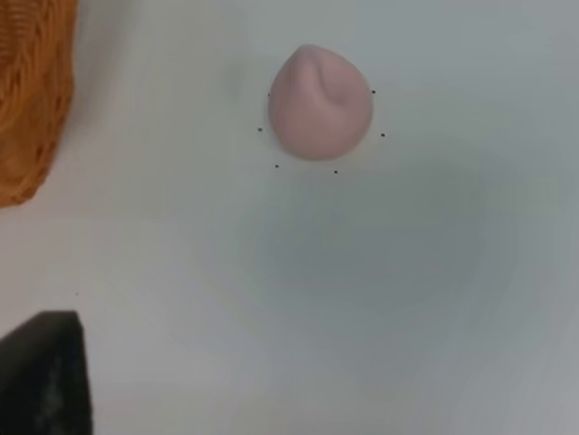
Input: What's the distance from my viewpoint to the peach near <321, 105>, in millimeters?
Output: 479 mm
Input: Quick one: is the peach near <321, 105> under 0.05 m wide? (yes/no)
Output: no
